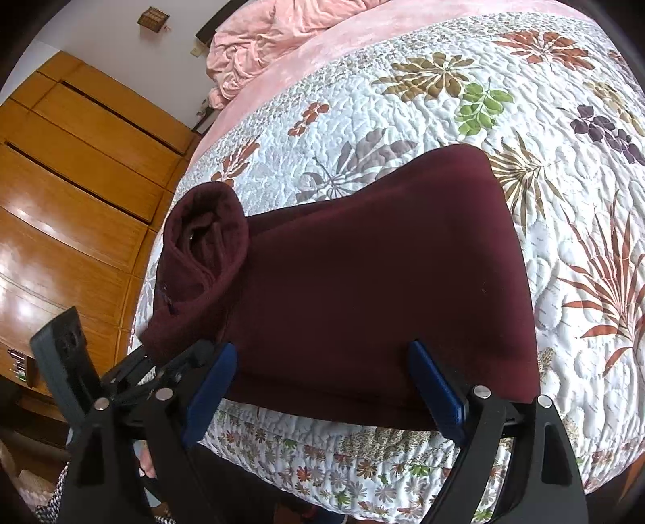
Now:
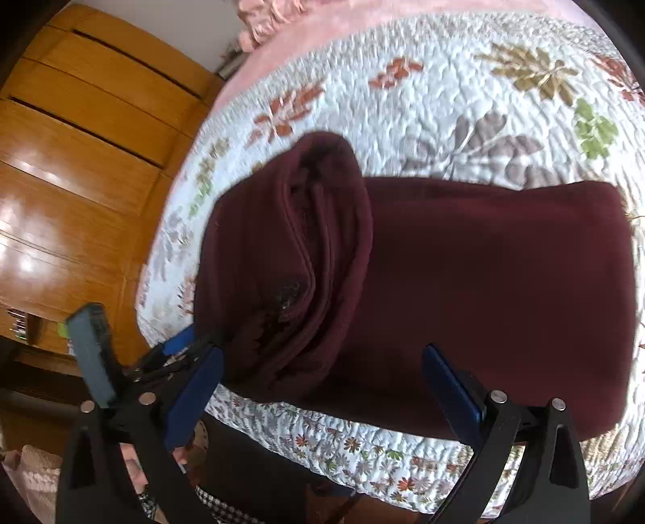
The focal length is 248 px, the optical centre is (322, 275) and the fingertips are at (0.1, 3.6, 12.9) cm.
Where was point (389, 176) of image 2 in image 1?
[280, 209]
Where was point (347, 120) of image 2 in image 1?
[268, 169]
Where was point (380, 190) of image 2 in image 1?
[267, 220]
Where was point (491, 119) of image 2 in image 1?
[371, 137]
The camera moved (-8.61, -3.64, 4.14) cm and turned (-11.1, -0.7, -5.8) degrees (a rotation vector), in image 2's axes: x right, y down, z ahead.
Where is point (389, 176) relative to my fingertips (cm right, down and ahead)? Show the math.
Same point in image 1: (280, 209)
Lens distortion: too large to triangulate
Depth ≈ 18.3 cm
Right of the camera ≈ 5.4 cm
Down from the camera ≈ -7.9 cm
From the fingertips = (right, down, depth) − fingertips = (5.4, -7.9, 18.3) − (0.1, 3.6, 12.9) = (5.3, -11.5, 5.4) cm
Would the fingertips close on that exact spot? no
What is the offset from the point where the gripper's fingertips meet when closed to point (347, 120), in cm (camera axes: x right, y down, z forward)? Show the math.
Same point in image 1: (268, 169)
Lens distortion: too large to triangulate
Depth ≈ 25.5 cm
Right of the camera ≈ 3.1 cm
Down from the camera ≈ -18.6 cm
From the fingertips = (right, down, depth) − fingertips = (3.1, -18.6, 25.5) − (0.1, 3.6, 12.9) = (3.0, -22.2, 12.6) cm
Would the fingertips close on that exact spot? no
